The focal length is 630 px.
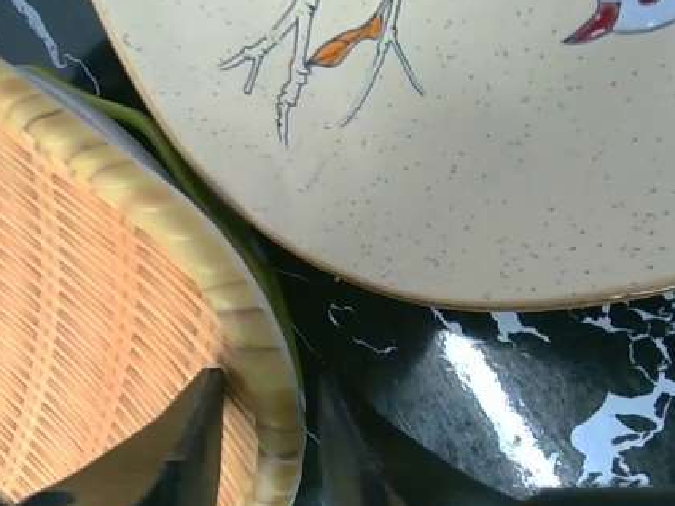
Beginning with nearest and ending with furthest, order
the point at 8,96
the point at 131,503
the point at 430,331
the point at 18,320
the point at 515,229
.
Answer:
1. the point at 131,503
2. the point at 515,229
3. the point at 8,96
4. the point at 430,331
5. the point at 18,320

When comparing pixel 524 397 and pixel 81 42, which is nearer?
pixel 524 397

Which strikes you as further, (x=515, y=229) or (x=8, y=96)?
(x=8, y=96)

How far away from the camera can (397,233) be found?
132 millimetres

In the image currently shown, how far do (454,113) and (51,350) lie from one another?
0.484 feet

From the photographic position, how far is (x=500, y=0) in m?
0.12

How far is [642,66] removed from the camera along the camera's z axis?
11.6cm

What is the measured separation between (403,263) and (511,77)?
41mm

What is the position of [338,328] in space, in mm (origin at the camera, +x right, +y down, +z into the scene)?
(0, 22, 184)

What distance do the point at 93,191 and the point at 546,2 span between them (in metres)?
0.10

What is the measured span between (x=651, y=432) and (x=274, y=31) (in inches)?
5.03

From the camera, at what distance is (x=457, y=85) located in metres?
0.13

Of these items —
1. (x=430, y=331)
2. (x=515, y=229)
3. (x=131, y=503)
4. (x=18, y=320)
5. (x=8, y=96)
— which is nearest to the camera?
(x=131, y=503)

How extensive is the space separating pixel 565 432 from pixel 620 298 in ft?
0.21

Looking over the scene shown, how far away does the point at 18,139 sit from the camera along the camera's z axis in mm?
152

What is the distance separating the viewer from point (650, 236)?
11.0cm

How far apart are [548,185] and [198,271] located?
0.07 metres

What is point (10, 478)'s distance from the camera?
22.9 cm

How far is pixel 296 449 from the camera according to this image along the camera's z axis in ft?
0.46

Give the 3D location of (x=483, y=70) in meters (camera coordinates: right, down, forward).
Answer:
(0.028, -0.035, 0.128)

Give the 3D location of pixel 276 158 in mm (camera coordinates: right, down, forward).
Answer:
(-14, -21, 143)

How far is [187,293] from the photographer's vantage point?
145mm
